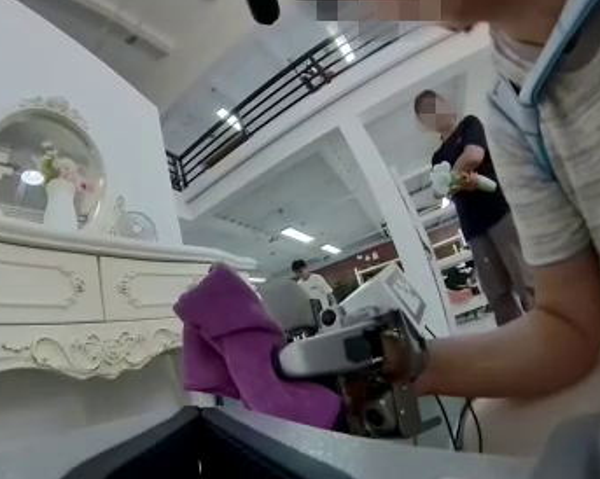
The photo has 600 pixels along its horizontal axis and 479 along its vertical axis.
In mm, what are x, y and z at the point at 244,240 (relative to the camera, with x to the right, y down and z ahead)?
(-1054, 4, 5074)

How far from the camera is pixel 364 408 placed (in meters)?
0.21

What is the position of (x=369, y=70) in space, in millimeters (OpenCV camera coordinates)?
(818, -1742, 2742)

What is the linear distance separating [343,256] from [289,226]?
1.52m

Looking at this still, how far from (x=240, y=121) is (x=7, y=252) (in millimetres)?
3902

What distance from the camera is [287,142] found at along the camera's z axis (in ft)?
10.27

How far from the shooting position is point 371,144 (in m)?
2.71

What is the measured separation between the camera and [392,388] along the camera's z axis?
0.21m

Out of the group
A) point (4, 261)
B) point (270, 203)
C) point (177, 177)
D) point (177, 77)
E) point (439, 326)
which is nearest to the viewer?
point (4, 261)

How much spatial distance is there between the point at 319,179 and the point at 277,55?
1.87 metres

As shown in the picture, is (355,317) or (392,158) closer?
(355,317)

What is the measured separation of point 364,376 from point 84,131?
1229mm

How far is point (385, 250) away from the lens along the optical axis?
19.274ft

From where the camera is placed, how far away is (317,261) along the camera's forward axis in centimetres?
624.5

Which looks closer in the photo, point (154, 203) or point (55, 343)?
point (55, 343)

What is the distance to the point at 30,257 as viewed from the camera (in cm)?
24.1

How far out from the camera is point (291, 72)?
11.848 feet

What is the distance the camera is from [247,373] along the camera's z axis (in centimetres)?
15.5

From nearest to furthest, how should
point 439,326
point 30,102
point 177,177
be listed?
point 30,102, point 439,326, point 177,177

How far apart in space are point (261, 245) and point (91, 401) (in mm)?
4971

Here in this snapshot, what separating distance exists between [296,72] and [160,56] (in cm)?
191.0

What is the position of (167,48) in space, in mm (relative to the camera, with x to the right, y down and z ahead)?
(-1575, -2755, 3028)

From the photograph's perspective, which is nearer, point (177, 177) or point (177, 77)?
point (177, 77)
